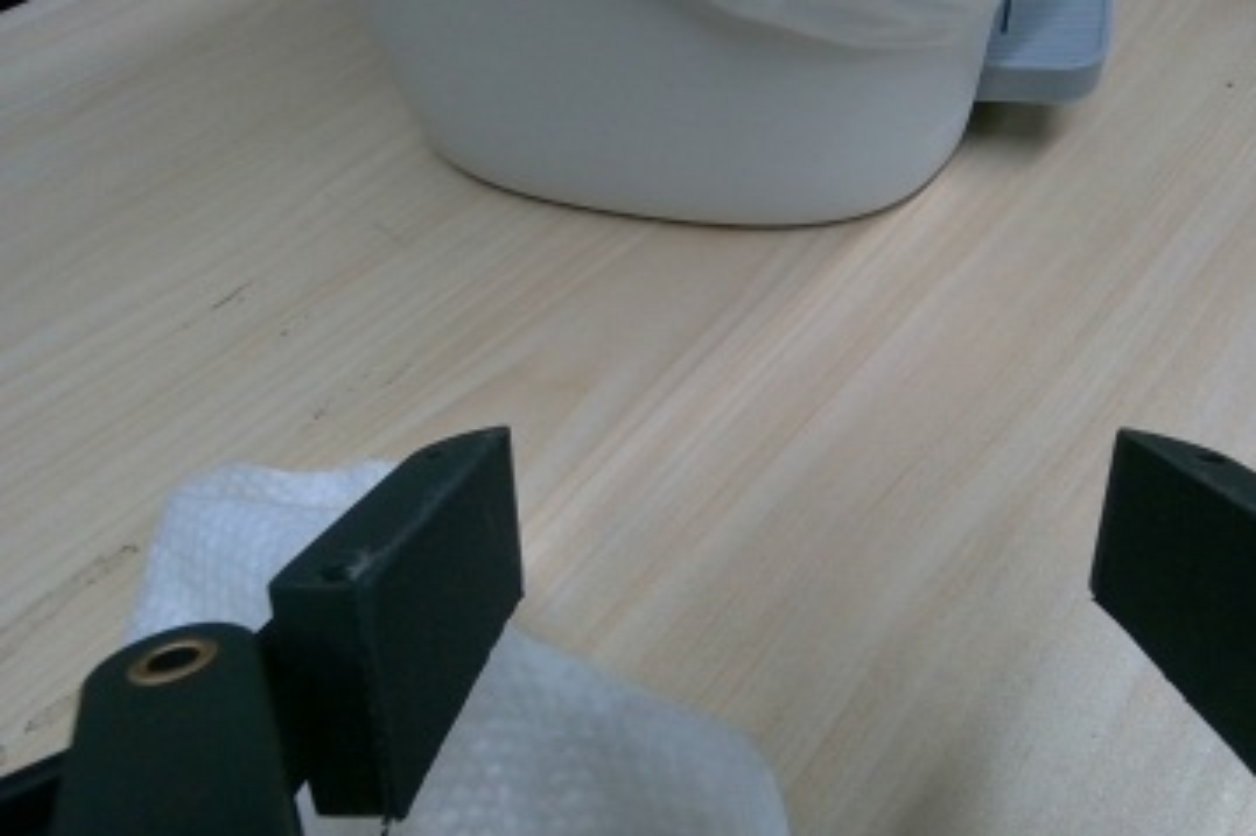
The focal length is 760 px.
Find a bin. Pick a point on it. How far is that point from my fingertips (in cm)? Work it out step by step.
Where the fingertips would meet: pixel (806, 470), depth ~ 11.4 cm
Bin: pixel (683, 106), depth ~ 18.6 cm
Ahead = object depth - fingertip depth = 18.6 - 11.4 = 7.2 cm
Right of the fingertips ~ -2.4 cm
Down from the fingertips ~ -8.4 cm
Straight-line distance = sqrt(ahead**2 + right**2 + down**2) = sqrt(7.2**2 + (-2.4)**2 + (-8.4)**2) = 11.3 cm
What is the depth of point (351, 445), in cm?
18.1
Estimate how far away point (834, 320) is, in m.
0.196
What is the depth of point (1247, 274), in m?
0.195
